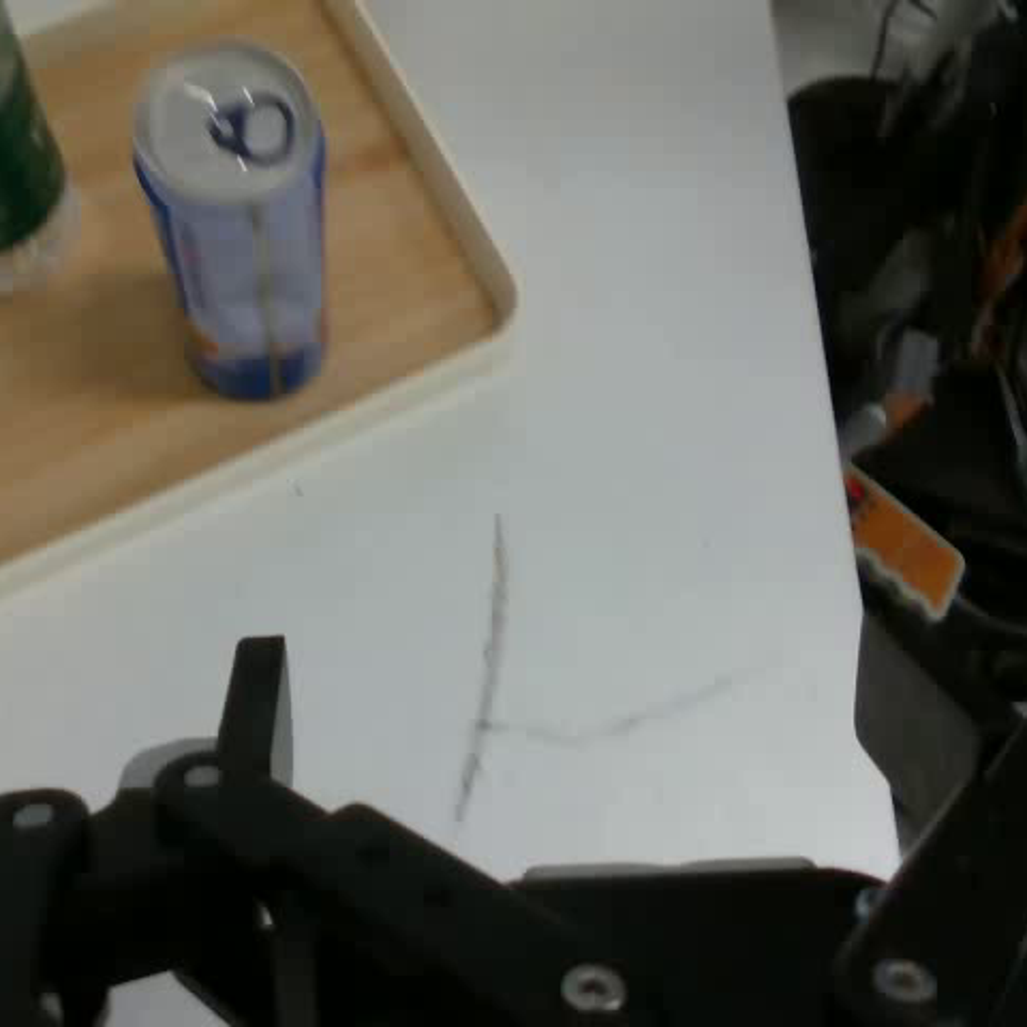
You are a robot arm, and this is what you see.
If you measured from the camera, would the can at (x=236, y=217) or the bare tabletop at (x=634, y=428) be closer?
A. the bare tabletop
B. the can
B.
is the can at (x=236, y=217) over 3 centimetres wide
A. No
B. Yes
B.
How far from the camera would you say the tray at (x=401, y=341) is?
A. 22.9 centimetres
B. 48.5 centimetres
B.
